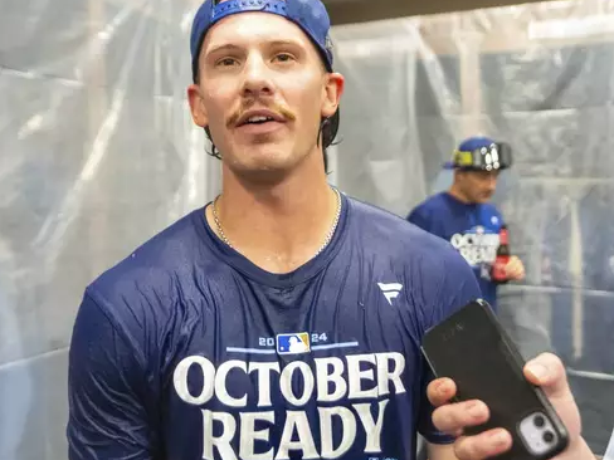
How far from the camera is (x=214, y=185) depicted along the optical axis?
2116 millimetres

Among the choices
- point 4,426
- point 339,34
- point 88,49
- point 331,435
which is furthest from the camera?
point 339,34

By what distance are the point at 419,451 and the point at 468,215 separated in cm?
96

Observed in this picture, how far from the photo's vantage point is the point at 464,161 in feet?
7.22

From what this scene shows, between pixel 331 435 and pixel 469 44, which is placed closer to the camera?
pixel 331 435

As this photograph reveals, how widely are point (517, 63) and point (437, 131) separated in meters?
0.37

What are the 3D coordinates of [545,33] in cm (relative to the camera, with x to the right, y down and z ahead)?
(85, -70, 224)

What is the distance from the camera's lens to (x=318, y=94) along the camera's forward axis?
35.5 inches

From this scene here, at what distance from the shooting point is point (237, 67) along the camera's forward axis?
0.88 meters

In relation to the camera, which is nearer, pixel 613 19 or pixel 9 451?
pixel 9 451

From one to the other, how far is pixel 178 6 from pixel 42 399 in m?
1.21

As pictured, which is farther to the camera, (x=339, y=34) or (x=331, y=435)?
(x=339, y=34)

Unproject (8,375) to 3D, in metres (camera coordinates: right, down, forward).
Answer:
(-0.63, 0.31, 1.32)

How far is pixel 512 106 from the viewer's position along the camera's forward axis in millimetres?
2298

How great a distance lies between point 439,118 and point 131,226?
1.30 m

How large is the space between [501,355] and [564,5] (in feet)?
6.61

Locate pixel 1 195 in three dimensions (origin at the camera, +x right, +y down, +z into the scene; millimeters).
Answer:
(-637, -72, 1297)

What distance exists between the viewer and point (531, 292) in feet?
7.54

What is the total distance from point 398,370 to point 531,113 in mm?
1733

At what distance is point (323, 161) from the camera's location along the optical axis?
977 millimetres

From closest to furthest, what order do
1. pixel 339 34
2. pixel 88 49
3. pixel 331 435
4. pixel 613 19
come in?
pixel 331 435 → pixel 88 49 → pixel 613 19 → pixel 339 34

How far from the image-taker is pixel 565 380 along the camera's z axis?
0.54 metres

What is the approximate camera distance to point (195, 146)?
6.54 feet
